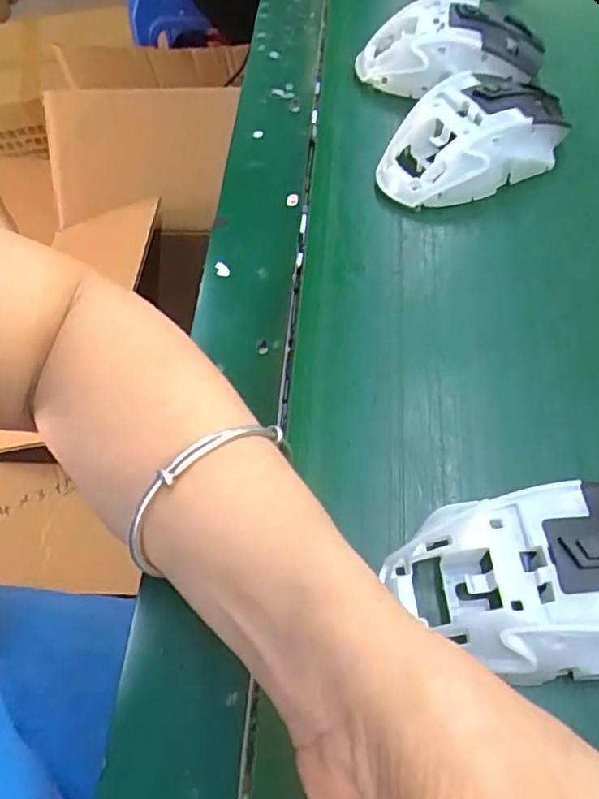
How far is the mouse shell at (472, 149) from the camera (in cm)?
34.4
